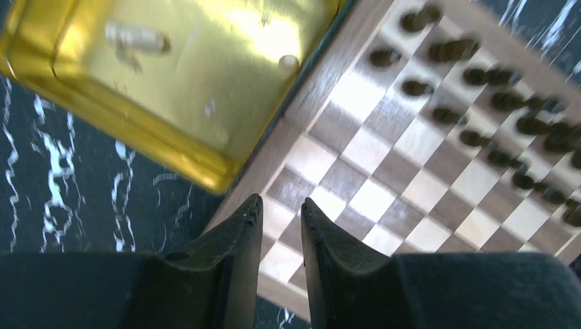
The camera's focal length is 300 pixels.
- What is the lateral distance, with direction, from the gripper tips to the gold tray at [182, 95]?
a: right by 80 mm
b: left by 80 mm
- b
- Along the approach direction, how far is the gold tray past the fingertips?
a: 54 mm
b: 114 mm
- b
